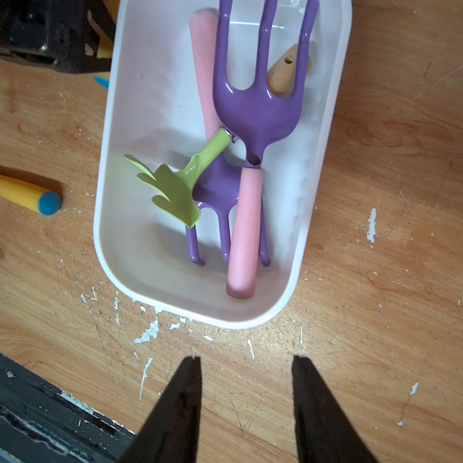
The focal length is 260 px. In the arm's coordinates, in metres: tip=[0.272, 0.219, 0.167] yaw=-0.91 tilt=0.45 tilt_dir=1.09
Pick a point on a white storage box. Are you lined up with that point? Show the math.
White storage box: at (153, 127)
Going straight down, the gripper lands at: (279, 298)
Offset right in the picture ≈ -0.121 m
Offset up in the picture ≈ 0.126 m
Picture right, in the arm's axes = (cos(yaw), sin(yaw)) = (cos(-0.91), sin(-0.91)) = (0.614, -0.790)
Picture up, in the arm's axes = (-sin(yaw), cos(yaw)) = (0.790, 0.614)
Move = offset right × picture right + offset up × picture up = -0.121 × (0.614, -0.790) + 0.126 × (0.790, 0.614) = (0.025, 0.173) m
Target = tip + move = (0.272, 0.219) + (0.025, 0.173) = (0.297, 0.392) m
Distance to move = √(0.025² + 0.173²) = 0.175 m
Lined up (within 0.02 m)? 0.175 ≥ 0.02, so no
